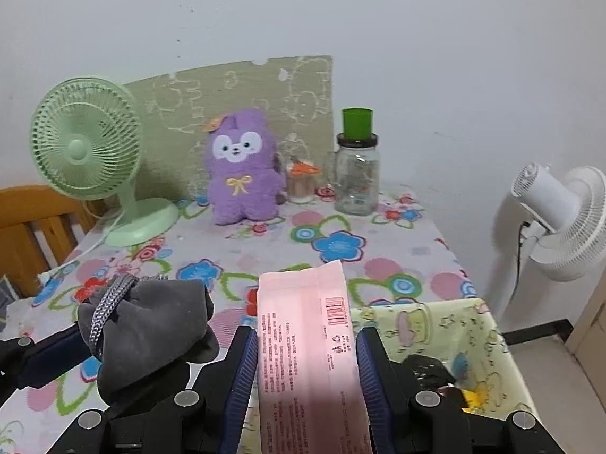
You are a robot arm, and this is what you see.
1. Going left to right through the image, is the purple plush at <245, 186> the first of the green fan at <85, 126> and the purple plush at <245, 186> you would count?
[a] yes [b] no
[b] no
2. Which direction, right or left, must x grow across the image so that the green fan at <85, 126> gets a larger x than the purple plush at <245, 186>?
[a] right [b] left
[b] left
